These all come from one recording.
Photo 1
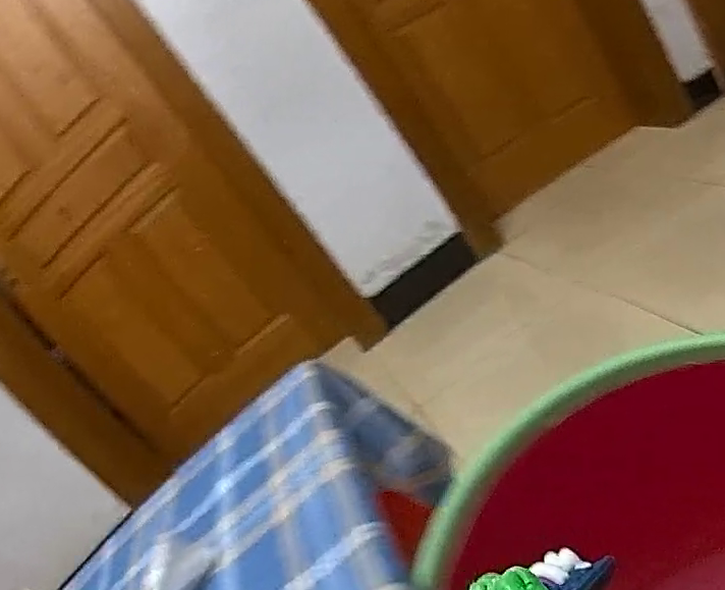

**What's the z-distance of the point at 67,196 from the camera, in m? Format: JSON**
{"answer_m": 1.86}

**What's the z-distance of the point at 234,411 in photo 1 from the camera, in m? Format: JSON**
{"answer_m": 2.13}

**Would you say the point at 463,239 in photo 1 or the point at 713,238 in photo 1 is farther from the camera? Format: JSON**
{"answer": "point at 463,239 in photo 1"}

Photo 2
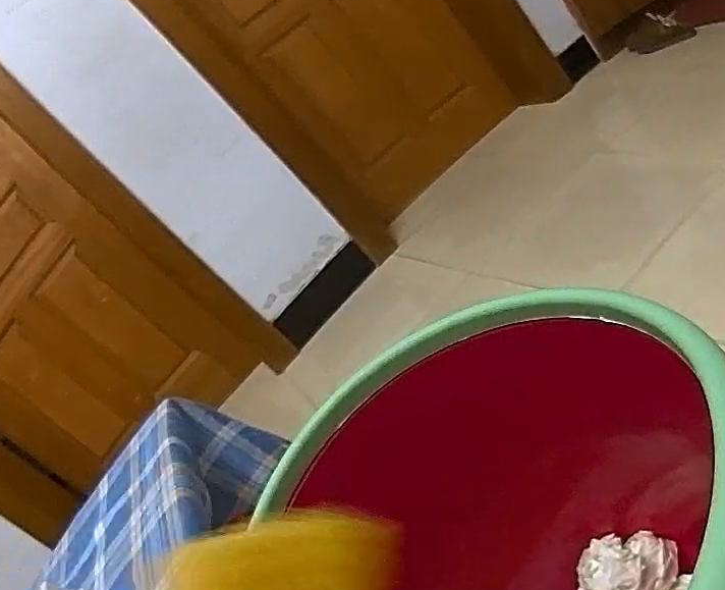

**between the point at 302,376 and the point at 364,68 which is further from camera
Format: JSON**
{"answer": "point at 364,68"}

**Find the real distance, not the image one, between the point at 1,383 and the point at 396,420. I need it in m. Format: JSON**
{"answer_m": 1.99}

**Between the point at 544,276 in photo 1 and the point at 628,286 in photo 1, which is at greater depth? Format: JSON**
{"answer": "point at 544,276 in photo 1"}

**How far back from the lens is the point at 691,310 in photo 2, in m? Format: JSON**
{"answer_m": 0.94}

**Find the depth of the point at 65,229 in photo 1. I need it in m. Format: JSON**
{"answer_m": 1.89}

